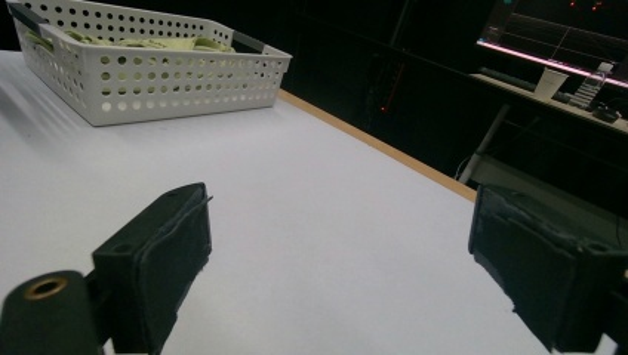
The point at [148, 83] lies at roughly 34.3cm from the camera.
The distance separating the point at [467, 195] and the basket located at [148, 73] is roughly 44.7cm.
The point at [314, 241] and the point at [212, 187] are 10.8cm apart.
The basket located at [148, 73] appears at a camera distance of 34.1cm.
